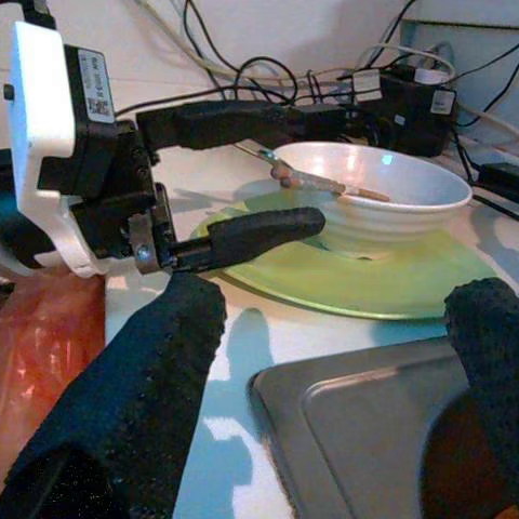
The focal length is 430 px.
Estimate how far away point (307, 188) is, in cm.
23.7
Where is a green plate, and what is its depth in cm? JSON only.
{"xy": [406, 285], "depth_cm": 31.6}
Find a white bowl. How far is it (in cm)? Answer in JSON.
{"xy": [427, 195], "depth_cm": 37.8}
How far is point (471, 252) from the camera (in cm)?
37.6
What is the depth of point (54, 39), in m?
0.143
